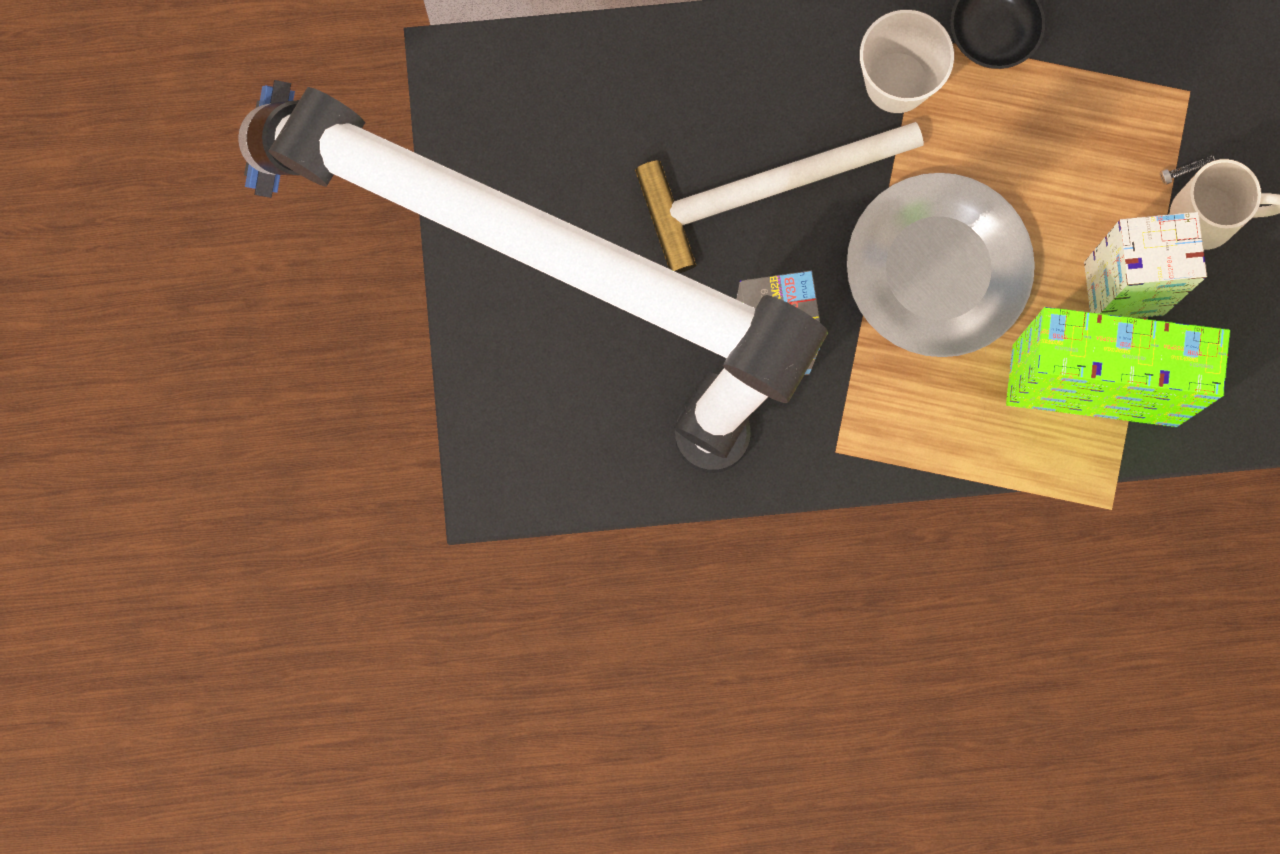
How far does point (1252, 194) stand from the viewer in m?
2.54

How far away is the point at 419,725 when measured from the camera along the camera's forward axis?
3461 mm

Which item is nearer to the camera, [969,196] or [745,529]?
[969,196]

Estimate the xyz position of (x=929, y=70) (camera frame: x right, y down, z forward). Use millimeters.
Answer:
(286, -353, 2615)

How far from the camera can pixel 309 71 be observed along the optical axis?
357.9 cm

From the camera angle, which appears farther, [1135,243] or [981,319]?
[981,319]

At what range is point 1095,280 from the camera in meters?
2.56

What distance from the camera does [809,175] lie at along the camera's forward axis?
259.7cm

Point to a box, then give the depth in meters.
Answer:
(1145,265), 2.404 meters

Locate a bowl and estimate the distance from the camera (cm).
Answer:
(997, 30), 263.6 cm

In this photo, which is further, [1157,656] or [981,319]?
[1157,656]

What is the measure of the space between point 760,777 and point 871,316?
1040mm

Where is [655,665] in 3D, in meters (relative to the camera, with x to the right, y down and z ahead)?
(0.020, 0.313, 3.471)

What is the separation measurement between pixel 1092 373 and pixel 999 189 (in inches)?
12.12

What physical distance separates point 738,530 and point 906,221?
95.9 cm

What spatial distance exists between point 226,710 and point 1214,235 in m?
1.53

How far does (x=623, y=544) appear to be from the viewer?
349.2cm

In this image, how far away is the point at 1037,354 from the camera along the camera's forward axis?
94.32 inches

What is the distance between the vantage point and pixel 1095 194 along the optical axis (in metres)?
2.62
